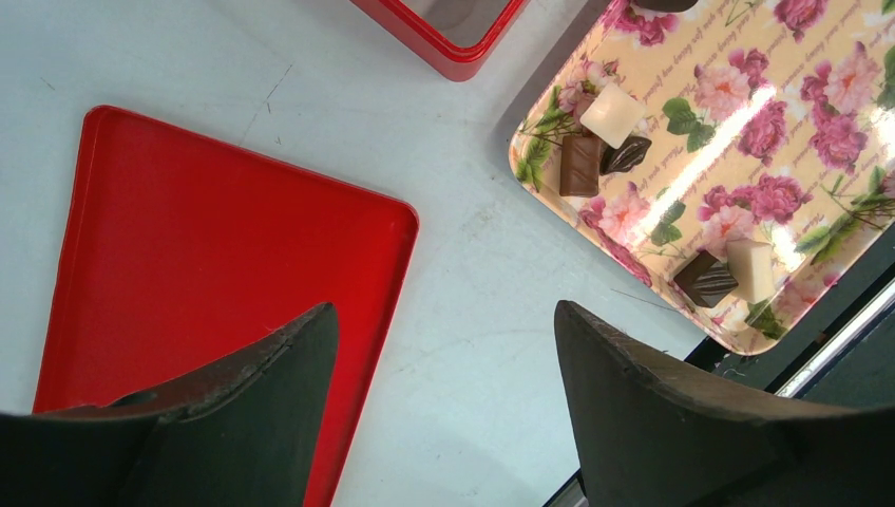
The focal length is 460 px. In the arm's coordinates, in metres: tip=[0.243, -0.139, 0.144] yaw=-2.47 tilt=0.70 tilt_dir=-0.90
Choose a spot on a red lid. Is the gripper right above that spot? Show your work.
Red lid: at (191, 243)
Where the gripper would land: (446, 243)
Offset right in the image ≈ -0.159 m
Offset up in the image ≈ 0.001 m
Image right, in the arm's axes = (cos(yaw), sin(yaw)) = (cos(-2.47), sin(-2.47)) = (-0.783, -0.622)
Image up, in the arm's axes = (-sin(yaw), cos(yaw)) = (0.622, -0.783)
Move = offset right × image right + offset up × image up = -0.159 × (-0.783, -0.622) + 0.001 × (0.622, -0.783) = (0.125, 0.098) m
New position = tip + move = (0.243, -0.139) + (0.125, 0.098) = (0.368, -0.041) m
Length of the move = √(0.125² + 0.098²) = 0.159 m
Lined up (within 0.02 m)? 0.159 ≥ 0.02, so no
